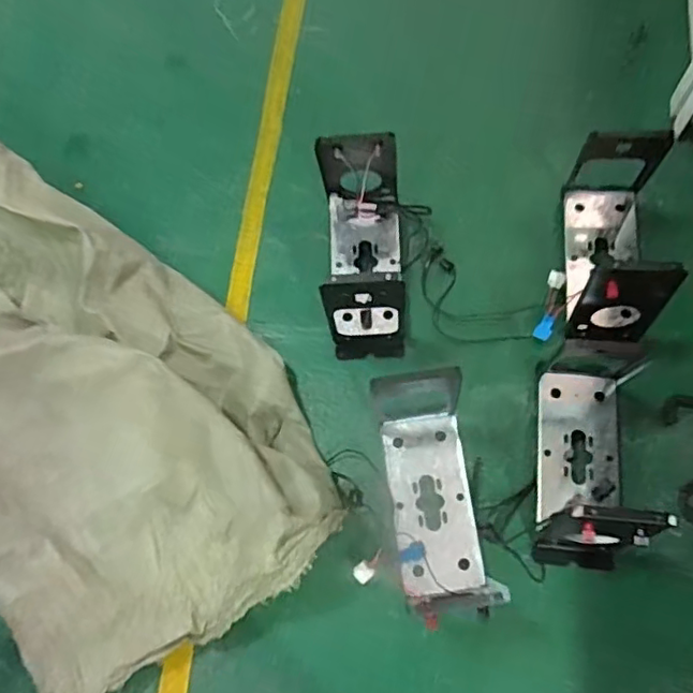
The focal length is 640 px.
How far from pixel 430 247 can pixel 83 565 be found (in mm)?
882

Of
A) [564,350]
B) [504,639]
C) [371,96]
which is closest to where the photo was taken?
[504,639]

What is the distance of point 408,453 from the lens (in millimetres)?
1156

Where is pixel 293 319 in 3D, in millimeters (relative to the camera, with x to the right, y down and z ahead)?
(-109, -56, 1335)

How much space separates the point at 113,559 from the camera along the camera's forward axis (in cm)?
110.4

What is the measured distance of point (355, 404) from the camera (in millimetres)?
1241

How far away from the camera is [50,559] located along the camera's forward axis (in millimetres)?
1074

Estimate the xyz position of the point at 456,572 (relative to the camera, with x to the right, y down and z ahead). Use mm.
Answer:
(185, 380, 1066)

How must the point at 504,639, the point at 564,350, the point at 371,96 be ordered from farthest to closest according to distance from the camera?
the point at 371,96, the point at 564,350, the point at 504,639

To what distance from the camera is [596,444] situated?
1.11m

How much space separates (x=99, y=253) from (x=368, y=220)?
0.53 m

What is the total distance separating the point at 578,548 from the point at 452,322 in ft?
1.60

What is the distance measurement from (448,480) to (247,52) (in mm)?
1149

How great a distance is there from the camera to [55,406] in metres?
1.15

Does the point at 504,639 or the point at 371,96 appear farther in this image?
the point at 371,96

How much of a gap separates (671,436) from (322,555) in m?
0.67

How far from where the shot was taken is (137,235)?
1.40 m

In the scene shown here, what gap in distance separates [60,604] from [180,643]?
0.684 ft

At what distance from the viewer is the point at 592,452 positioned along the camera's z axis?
1.10 metres

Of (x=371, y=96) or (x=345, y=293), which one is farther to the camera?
(x=371, y=96)

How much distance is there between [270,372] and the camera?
1.18 meters

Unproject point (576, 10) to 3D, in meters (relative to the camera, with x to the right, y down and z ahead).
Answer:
(0.540, -0.788, 1.510)

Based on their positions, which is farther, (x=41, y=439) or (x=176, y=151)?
(x=176, y=151)
